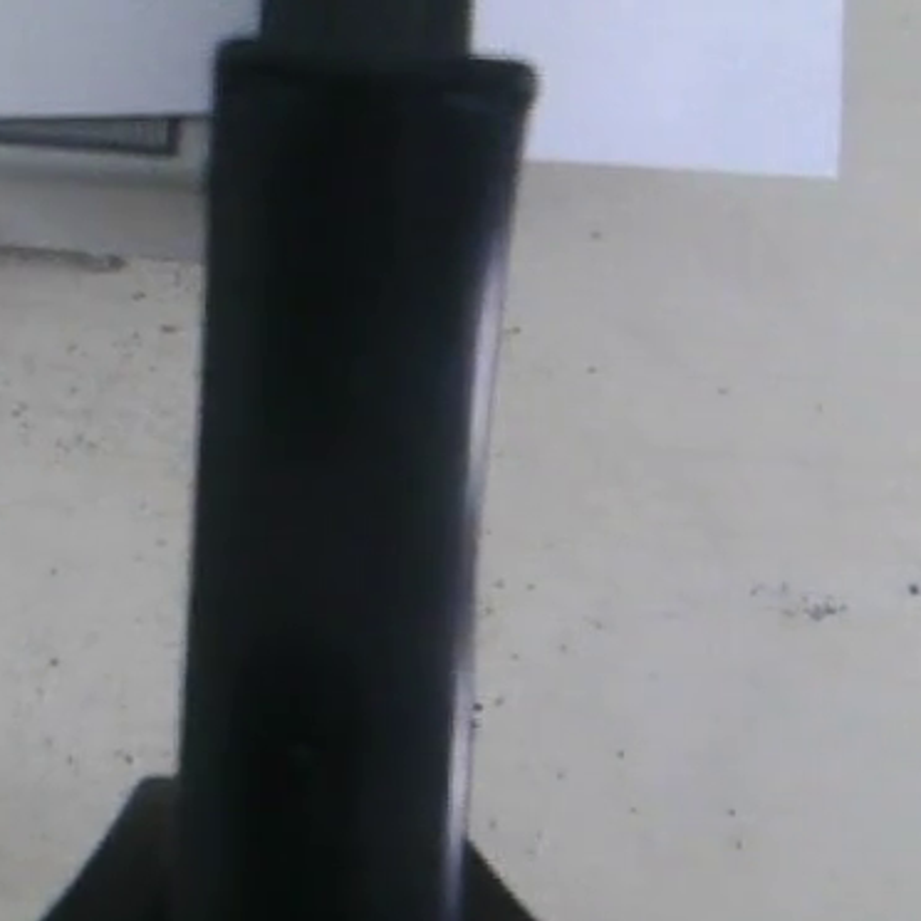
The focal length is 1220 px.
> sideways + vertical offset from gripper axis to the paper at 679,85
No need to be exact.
To center the paper at 679,85 on the tool axis, the gripper moves 0.04 m right and 0.07 m up.
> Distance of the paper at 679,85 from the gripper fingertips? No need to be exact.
The straight-line distance between the gripper tips and the paper at 679,85 is 0.08 m.
